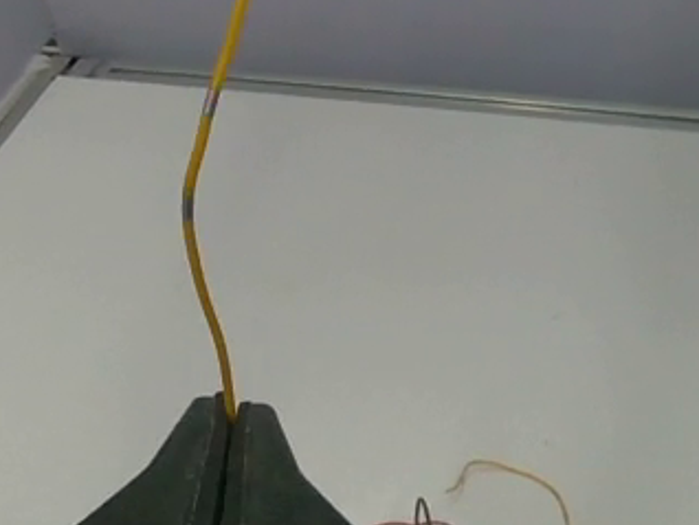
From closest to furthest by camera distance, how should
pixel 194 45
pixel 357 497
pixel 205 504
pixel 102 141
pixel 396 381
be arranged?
pixel 205 504 → pixel 357 497 → pixel 396 381 → pixel 102 141 → pixel 194 45

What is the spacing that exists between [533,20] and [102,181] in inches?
14.09

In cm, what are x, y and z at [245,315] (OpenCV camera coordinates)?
(-6.8, 3.4, 55.2)

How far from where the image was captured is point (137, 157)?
67.7 centimetres

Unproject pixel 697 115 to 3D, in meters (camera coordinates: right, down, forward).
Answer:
(0.269, -0.113, 0.705)

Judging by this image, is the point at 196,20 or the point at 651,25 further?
the point at 196,20

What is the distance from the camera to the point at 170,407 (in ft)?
1.649

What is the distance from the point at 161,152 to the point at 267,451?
0.594 meters

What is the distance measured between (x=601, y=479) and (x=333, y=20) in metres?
0.451

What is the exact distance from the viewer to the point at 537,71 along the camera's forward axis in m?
0.728

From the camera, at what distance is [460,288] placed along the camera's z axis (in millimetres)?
558

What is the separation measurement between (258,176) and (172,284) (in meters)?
0.120

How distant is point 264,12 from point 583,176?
1.013ft

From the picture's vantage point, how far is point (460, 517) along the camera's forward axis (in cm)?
44.5

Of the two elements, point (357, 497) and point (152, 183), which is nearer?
point (357, 497)

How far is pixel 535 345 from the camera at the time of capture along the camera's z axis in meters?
0.523

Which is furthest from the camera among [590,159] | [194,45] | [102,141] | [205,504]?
[194,45]

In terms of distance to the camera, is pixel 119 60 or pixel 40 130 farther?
pixel 119 60

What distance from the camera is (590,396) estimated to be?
0.495 metres

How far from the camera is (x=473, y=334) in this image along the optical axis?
531mm

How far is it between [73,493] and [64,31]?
51.4 cm

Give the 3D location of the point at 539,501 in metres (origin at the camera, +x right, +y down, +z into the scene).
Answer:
(0.098, 0.125, 0.450)

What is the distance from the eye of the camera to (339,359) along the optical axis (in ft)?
1.716
